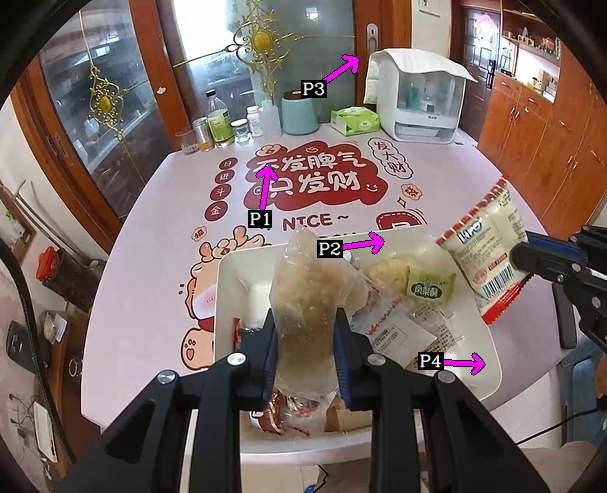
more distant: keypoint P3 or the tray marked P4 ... Keypoint P3.
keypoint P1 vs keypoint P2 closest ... Keypoint P2.
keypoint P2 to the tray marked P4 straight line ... 22.4cm.
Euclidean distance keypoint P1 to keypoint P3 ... 50.1cm.
